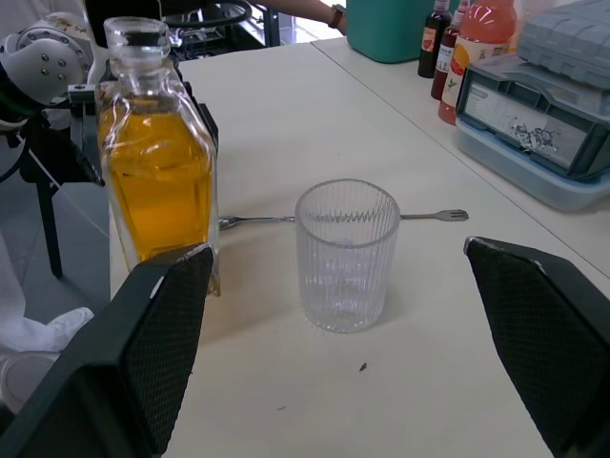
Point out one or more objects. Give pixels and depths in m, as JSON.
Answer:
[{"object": "long spoon", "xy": [285, 218], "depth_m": 0.370}]

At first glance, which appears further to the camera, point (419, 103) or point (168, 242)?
point (419, 103)

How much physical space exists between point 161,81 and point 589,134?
35.1 cm

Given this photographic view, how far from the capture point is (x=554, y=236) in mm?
349

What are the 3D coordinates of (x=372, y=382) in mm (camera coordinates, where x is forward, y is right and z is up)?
(251, 44, -105)

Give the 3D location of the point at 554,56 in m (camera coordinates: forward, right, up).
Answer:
(0.381, 0.255, 0.173)

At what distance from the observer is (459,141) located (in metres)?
0.450

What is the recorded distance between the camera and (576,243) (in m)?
0.340

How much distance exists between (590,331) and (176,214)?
0.619 feet

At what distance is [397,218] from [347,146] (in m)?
0.247

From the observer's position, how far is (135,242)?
21.1cm

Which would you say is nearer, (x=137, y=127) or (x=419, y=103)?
(x=137, y=127)

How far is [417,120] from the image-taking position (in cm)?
51.2

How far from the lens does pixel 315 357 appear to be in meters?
0.266

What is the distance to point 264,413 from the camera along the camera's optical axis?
236 mm

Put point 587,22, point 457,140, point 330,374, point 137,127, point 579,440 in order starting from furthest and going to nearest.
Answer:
1. point 457,140
2. point 587,22
3. point 330,374
4. point 137,127
5. point 579,440

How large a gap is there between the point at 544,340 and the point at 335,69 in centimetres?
64.0

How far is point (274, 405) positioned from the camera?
0.788 ft
